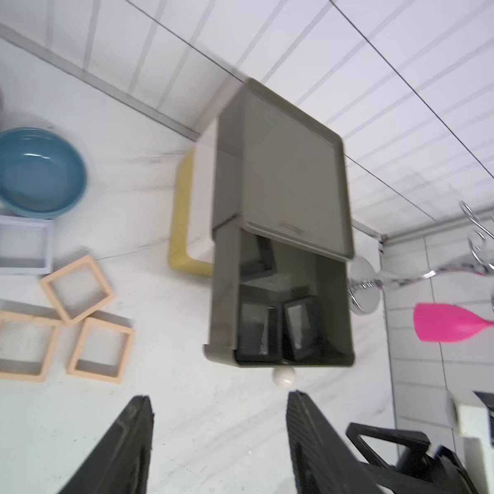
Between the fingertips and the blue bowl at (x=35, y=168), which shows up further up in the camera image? In the camera image, the blue bowl at (x=35, y=168) appears further up.
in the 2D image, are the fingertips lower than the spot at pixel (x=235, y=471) No.
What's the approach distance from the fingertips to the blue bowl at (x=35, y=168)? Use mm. 332 mm in the pointing direction.
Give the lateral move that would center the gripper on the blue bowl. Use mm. My estimate is 246 mm to the left.
